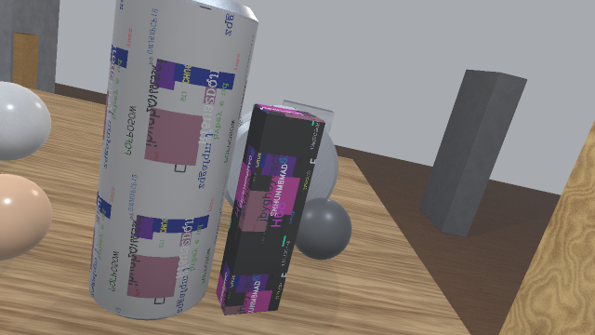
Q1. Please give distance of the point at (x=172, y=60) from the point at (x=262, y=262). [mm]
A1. 96

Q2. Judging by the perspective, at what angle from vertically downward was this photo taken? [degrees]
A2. 75

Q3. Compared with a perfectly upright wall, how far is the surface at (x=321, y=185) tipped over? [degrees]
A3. 0

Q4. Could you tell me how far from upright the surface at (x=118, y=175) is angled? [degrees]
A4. 0

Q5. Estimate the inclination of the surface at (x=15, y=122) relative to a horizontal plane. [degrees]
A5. 76

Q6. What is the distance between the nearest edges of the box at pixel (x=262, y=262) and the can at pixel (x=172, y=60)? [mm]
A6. 5

